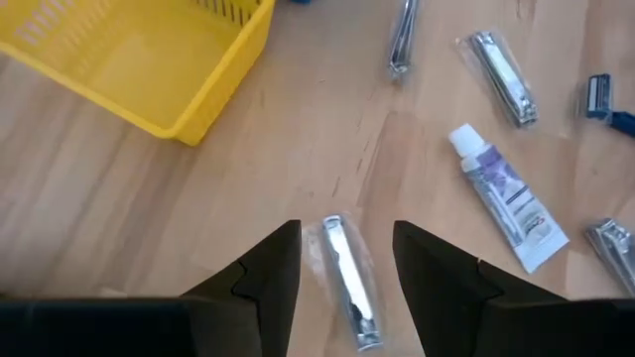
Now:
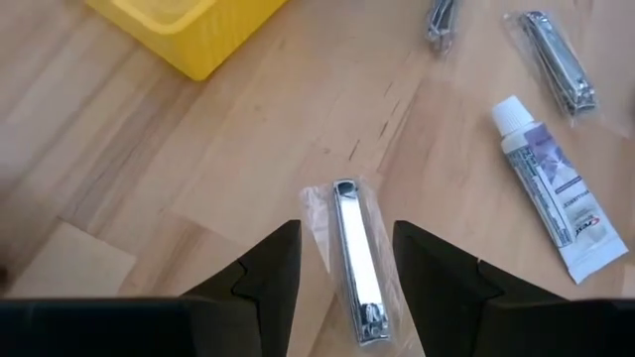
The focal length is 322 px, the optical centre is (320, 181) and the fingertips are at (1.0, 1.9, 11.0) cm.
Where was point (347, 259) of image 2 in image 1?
[341, 282]
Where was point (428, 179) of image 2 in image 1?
[401, 205]
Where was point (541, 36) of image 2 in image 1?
[489, 56]
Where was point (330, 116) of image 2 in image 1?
[311, 160]
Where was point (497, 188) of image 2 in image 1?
[459, 203]
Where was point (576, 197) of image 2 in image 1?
[524, 205]
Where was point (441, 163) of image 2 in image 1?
[410, 188]
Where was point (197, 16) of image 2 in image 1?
[191, 114]
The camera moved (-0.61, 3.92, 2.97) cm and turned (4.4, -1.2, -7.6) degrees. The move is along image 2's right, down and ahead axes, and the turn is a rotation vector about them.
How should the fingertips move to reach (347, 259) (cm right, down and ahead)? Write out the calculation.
Same point in image 1: (341, 282)
Lens distortion: small
Without the rotation = (341, 282) rotated by (-4.4, 1.2, 7.6) degrees = (333, 312)
Shift in y = 312 − 259 = 53 px
Pixels from centre = 312 − 181 = 131 px
Depth = (focal length × move down − pixels from centre × move ahead) ÷ shift = (322 × 3.92 − 131 × 2.97) ÷ 53 = (1262.24 − 389.07) ÷ 53 = 873.17 ÷ 53 = 16.5 cm
Right of the camera = (x − centre x) × depth ÷ focal length = (347 − 320) × 16.5 ÷ 322 = 1.4 cm
Down from the camera = (y − centre y) × depth ÷ focal length = (259 − 181) × 16.5 ÷ 322 = 4.0 cm
Offset = (right, down, depth) − fingertips = (1.4, 4.0, 16.5) − (1.0, 1.9, 11.0) = (0.4, 2.1, 5.5) cm
Is that point where the fingertips would close? no
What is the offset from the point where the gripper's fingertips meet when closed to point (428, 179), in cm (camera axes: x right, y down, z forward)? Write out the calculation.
Same point in image 1: (401, 205)
Lens distortion: small
Without the rotation = (401, 205) rotated by (-4.4, 1.2, 7.6) degrees = (403, 241)
Shift in y = 241 − 179 = 62 px
Pixels from centre = 241 − 181 = 60 px
Depth = (focal length × move down − pixels from centre × move ahead) ÷ shift = (322 × 3.92 − 60 × 2.97) ÷ 62 = (1262.24 − 178.2) ÷ 62 = 1084.04 ÷ 62 = 17.5 cm
Right of the camera = (x − centre x) × depth ÷ focal length = (428 − 320) × 17.5 ÷ 322 = 5.9 cm
Down from the camera = (y − centre y) × depth ÷ focal length = (179 − 181) × 17.5 ÷ 322 = -0.1 cm
Offset = (right, down, depth) − fingertips = (5.9, -0.1, 17.5) − (1.0, 1.9, 11.0) = (4.9, -2.0, 6.5) cm
Is that point where the fingertips would close? no
